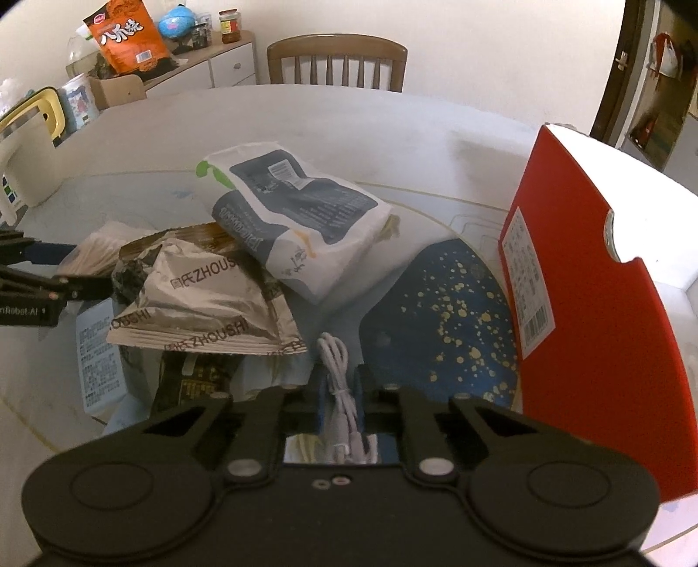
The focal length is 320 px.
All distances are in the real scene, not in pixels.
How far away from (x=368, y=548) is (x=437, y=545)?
0.41 inches

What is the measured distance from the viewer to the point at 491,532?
37 millimetres

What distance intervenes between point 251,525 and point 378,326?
0.532 ft

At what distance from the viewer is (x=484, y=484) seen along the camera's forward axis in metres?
0.05

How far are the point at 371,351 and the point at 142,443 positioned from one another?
5.62 inches

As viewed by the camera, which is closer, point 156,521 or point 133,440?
point 156,521

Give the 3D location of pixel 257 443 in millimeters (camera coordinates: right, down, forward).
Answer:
(-18, 32, 65)

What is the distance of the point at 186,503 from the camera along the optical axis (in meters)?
0.04

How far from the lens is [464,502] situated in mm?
46

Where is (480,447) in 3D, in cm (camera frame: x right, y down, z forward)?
(3.2, 3.3, 6.3)

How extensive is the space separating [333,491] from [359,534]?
0.01 metres

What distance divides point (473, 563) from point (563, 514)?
19 millimetres

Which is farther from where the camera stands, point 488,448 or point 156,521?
point 488,448

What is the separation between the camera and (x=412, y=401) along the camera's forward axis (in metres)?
0.09

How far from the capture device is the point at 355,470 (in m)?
0.06

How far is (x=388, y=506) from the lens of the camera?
47mm

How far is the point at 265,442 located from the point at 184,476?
0.068 ft

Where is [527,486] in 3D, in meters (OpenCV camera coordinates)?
(0.035, 0.035, 0.045)

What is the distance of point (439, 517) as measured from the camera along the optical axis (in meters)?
0.04

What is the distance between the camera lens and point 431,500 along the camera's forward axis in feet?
0.15
